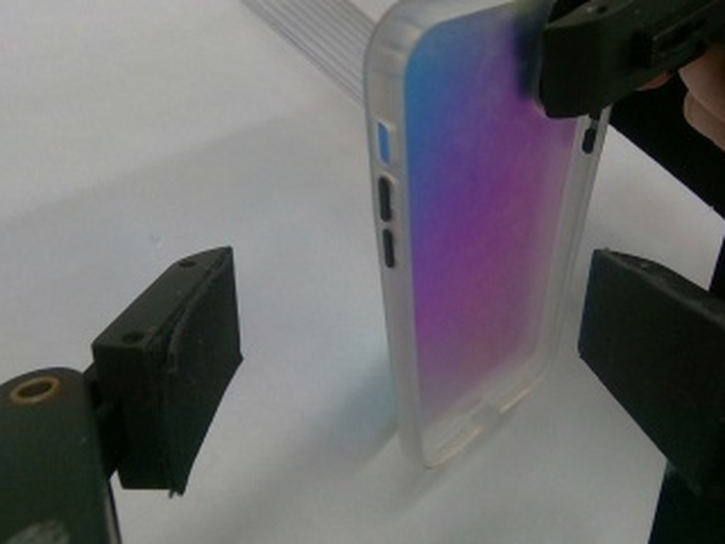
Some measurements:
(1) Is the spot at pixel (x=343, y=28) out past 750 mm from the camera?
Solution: nope
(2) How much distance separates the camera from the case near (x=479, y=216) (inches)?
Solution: roughly 4.9 in
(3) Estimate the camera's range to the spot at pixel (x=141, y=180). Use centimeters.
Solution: roughly 21.8 cm
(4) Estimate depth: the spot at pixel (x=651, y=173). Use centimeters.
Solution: roughly 42.3 cm
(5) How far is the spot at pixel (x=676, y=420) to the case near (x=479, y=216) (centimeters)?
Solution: roughly 6.3 cm
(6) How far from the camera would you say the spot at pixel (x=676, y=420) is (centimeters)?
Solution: roughly 8.0 cm
